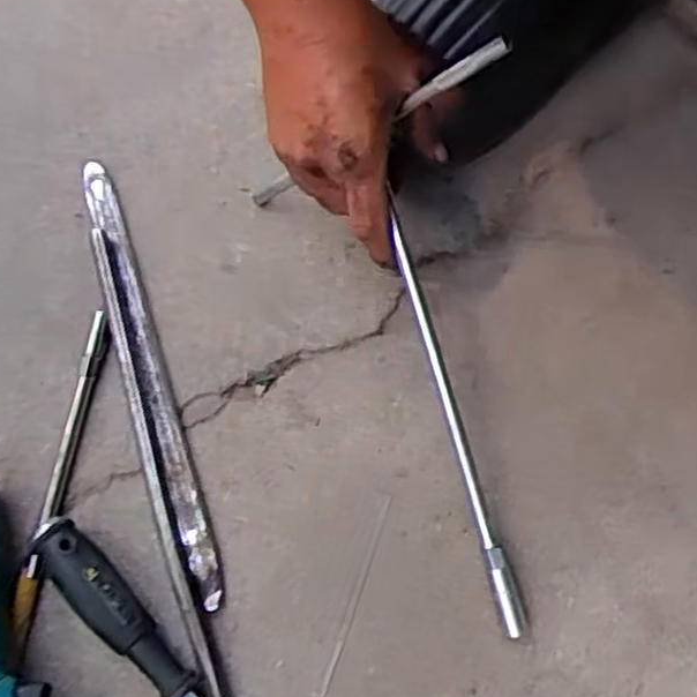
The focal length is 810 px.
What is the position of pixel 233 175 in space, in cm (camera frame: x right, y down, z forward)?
(-7.5, -11.4, 54.5)

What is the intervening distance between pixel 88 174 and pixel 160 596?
10.56 inches

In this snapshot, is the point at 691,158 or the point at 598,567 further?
the point at 691,158

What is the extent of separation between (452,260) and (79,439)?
24.7 centimetres

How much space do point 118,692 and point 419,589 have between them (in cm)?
16.6

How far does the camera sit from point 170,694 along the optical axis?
41.1 centimetres

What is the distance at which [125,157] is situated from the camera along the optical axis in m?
0.549

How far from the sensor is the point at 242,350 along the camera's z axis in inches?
19.51

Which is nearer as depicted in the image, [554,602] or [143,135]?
[554,602]

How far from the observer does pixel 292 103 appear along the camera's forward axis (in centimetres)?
43.5

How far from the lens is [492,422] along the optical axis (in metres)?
0.476

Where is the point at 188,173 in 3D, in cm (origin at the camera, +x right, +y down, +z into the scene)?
(-10.4, -11.5, 54.4)

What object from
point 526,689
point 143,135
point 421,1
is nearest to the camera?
point 526,689

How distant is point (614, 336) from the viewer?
49.2 cm

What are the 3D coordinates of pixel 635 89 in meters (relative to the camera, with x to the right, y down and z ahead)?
(0.199, -0.179, 0.548)

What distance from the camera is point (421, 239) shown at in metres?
0.513

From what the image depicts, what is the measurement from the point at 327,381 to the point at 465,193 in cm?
15.6

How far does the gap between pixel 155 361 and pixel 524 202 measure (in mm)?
254

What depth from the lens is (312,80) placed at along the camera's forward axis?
0.421 meters

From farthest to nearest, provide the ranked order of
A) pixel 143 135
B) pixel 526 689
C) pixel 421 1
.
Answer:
1. pixel 143 135
2. pixel 421 1
3. pixel 526 689

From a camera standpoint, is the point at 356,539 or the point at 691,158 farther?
the point at 691,158

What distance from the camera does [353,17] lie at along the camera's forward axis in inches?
16.39

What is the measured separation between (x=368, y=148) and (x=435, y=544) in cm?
22.1
